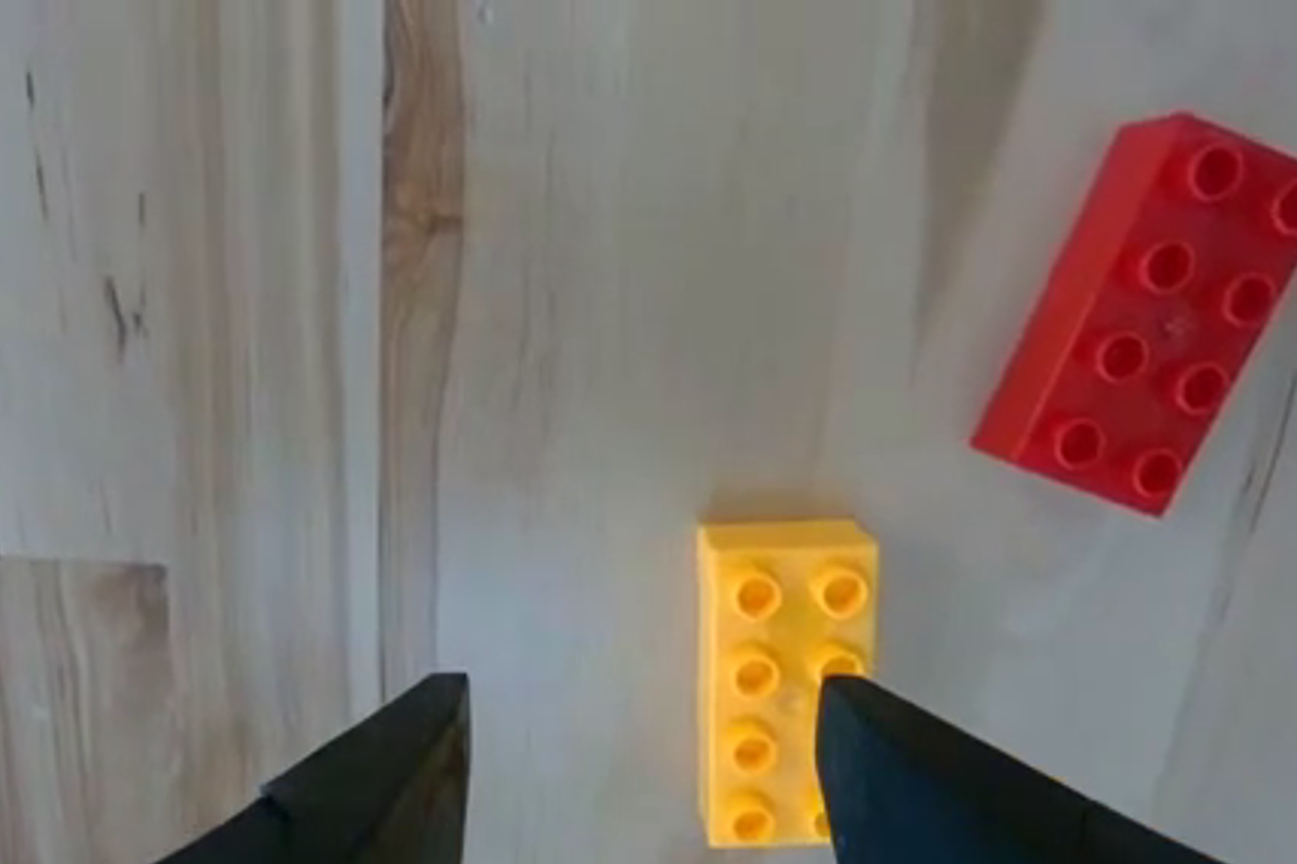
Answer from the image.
Operator: For someone looking through this camera's viewfinder, is the red block at (1153, 304) on their left or right?
Robot: Right
Operator: Moving the center of a region of interest from the red block at (1153, 304) over to the yellow block at (783, 671), is the horizontal move to the left or right?
Robot: Left
